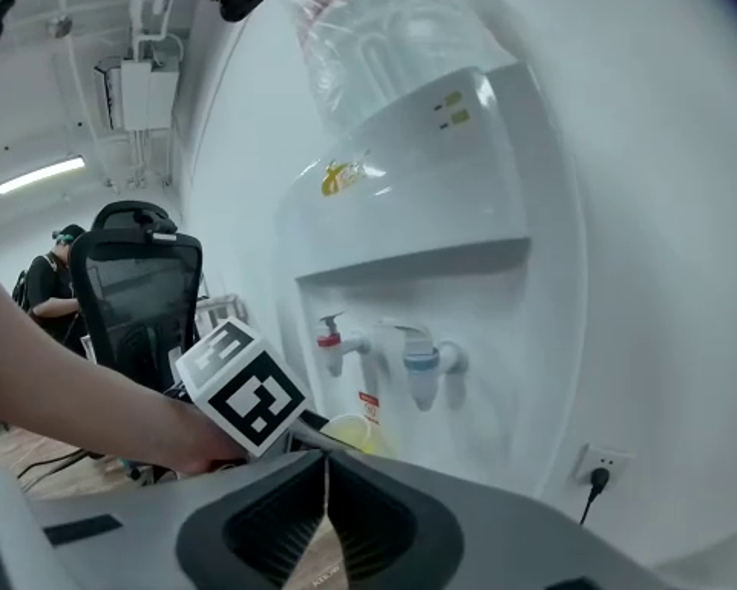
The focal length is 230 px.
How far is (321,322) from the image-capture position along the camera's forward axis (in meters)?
0.23

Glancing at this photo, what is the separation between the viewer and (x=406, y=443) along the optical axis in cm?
22.9

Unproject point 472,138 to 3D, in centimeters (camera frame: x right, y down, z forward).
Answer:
(5.6, -8.3, 11.1)

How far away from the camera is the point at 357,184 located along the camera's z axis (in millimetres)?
172

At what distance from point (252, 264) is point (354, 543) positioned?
121.8cm

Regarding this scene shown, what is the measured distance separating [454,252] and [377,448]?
0.25 meters

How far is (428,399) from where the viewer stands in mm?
151

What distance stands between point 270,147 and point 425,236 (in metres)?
0.88

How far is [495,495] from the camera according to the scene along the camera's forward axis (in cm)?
5.7

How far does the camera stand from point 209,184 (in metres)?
1.40

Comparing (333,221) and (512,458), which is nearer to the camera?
(512,458)

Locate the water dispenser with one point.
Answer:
[452,196]

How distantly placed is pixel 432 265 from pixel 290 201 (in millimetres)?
177

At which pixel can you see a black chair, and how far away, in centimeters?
(141, 296), 47.0 centimeters

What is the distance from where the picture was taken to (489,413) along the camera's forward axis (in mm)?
153

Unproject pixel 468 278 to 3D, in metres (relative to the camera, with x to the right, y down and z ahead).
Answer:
(0.062, -0.011, 0.144)

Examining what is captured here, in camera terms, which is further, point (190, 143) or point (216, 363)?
point (190, 143)

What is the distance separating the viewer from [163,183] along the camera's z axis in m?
2.54

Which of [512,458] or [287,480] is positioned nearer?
[287,480]

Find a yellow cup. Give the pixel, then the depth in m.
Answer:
[353,431], 0.261 m
